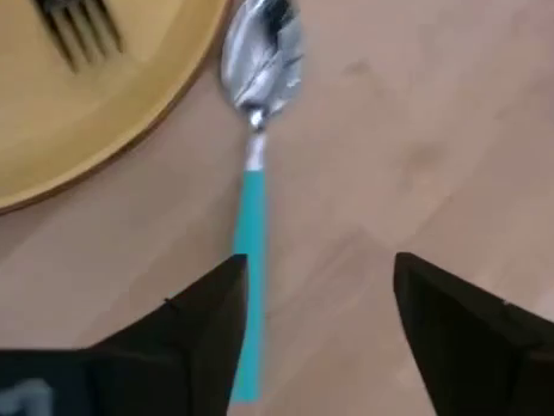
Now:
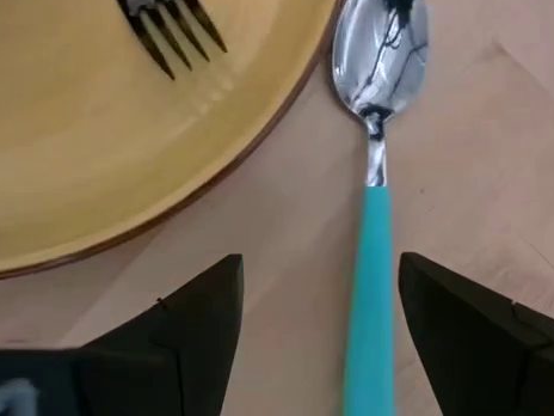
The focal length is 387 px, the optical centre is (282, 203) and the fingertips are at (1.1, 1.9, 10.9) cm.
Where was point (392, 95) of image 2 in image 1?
[271, 95]
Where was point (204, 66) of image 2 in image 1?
[105, 62]
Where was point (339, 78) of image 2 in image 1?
[227, 80]
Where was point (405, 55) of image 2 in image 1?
[281, 66]
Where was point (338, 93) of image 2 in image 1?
[225, 92]
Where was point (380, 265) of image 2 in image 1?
[252, 237]
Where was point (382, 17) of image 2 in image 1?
[263, 34]
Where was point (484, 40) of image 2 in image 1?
[352, 57]
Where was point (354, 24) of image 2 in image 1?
[240, 37]
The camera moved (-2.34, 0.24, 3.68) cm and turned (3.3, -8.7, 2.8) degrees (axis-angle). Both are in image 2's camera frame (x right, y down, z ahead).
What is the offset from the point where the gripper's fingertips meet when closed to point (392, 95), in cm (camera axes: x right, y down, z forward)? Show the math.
Same point in image 1: (271, 95)
Lens distortion: small
Without the rotation = (271, 95) rotated by (-3.3, 8.7, -2.8) degrees = (325, 117)
Disparity in x = 325 - 392 = -67 px
Pixels from centre = 325 - 282 = 43 px
Depth = (focal length · move right - pixels from centre · move ahead) / disparity = (387 · (-2.34) - 43 · 3.68) / (-67) = (-905.58 - 158.24) / (-67) = -1063.82 / (-67) = 15.9 cm
Right of the camera = (x - centre x) · depth / focal length = (392 - 282) · 15.9 / 387 = 4.5 cm
Down from the camera = (y - centre y) · depth / focal length = (95 - 203) · 15.9 / 387 = -4.4 cm
Offset = (right, down, depth) - fingertips = (4.5, -4.4, 15.9) - (1.1, 1.9, 10.9) = (3.4, -6.3, 5.0) cm
Between the fingers? no
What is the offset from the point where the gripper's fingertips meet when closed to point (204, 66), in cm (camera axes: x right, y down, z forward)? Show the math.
Same point in image 1: (105, 62)
Lens distortion: small
Without the rotation = (105, 62) rotated by (-3.3, 8.7, -2.8) degrees = (169, 100)
Disparity in x = 169 - 204 = -35 px
Pixels from centre = 169 - 282 = -113 px
Depth = (focal length · move right - pixels from centre · move ahead) / disparity = (387 · (-2.34) - (-113) · 3.68) / (-35) = (-905.58 - (-415.84)) / (-35) = -489.74 / (-35) = 14.0 cm
Right of the camera = (x - centre x) · depth / focal length = (204 - 282) · 14.0 / 387 = -2.8 cm
Down from the camera = (y - centre y) · depth / focal length = (66 - 203) · 14.0 / 387 = -5.0 cm
Offset = (right, down, depth) - fingertips = (-2.8, -5.0, 14.0) - (1.1, 1.9, 10.9) = (-3.9, -6.9, 3.1) cm
Between the fingers? no
